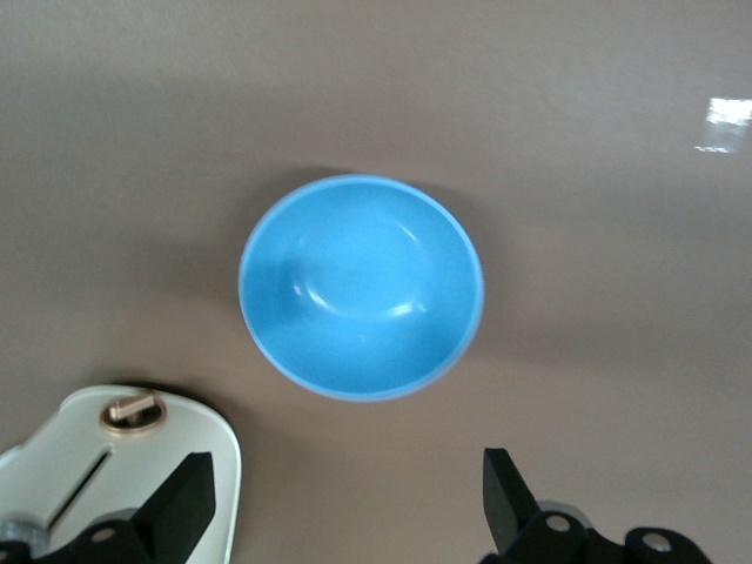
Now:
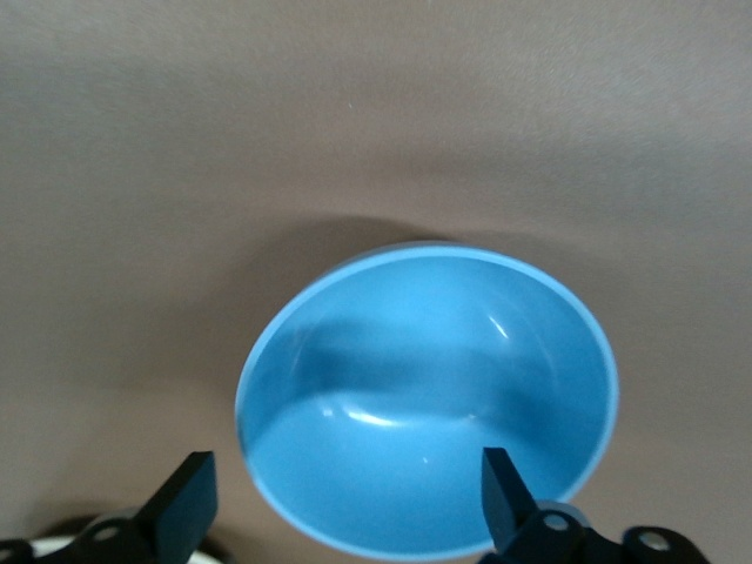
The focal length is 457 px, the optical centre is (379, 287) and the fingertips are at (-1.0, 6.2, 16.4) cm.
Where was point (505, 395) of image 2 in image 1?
[413, 296]
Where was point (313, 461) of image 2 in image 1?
[288, 328]
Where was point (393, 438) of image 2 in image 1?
[340, 322]
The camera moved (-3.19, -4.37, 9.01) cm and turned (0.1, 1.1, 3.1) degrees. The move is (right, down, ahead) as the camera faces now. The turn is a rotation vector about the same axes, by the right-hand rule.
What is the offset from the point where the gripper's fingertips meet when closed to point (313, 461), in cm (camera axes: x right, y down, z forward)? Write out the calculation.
In image 1: (288, 328)
Lens distortion: small
With the camera's turn undone = (288, 328) rotated by (-0.1, -1.1, -3.1) degrees = (281, 334)
Shift in y = 334 - 461 = -127 px
Pixels from centre = 334 - 287 = 47 px
Depth = (focal length · move down - pixels from centre · move ahead) / shift = (457 · (-4.37) - 47 · 9.01) / (-127) = (-1997.09 - 423.47) / (-127) = -2420.56 / (-127) = 19.1 cm
Right of the camera = (x - centre x) · depth / focal length = (313 - 379) · 19.1 / 457 = -2.8 cm
Down from the camera = (y - centre y) · depth / focal length = (461 - 287) · 19.1 / 457 = 7.3 cm
From the fingertips = (right, down, depth) - fingertips = (-2.8, 7.3, 19.1) - (-1.0, 6.2, 16.4) = (-1.8, 1.1, 2.7) cm
If I closed now, would that point be between the fingertips? no
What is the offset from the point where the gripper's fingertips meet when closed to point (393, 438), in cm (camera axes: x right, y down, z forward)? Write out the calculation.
In image 1: (340, 322)
Lens distortion: small
With the camera's turn undone = (340, 322) rotated by (-0.1, -1.1, -3.1) degrees = (333, 325)
Shift in y = 325 - 438 = -113 px
Pixels from centre = 325 - 287 = 38 px
Depth = (focal length · move down - pixels from centre · move ahead) / shift = (457 · (-4.37) - 38 · 9.01) / (-113) = (-1997.09 - 342.38) / (-113) = -2339.47 / (-113) = 20.7 cm
Right of the camera = (x - centre x) · depth / focal length = (393 - 379) · 20.7 / 457 = 0.6 cm
Down from the camera = (y - centre y) · depth / focal length = (438 - 287) · 20.7 / 457 = 6.8 cm
From the fingertips = (right, down, depth) - fingertips = (0.6, 6.8, 20.7) - (-1.0, 6.2, 16.4) = (1.6, 0.6, 4.3) cm
If I closed now, would that point be between the fingertips? no
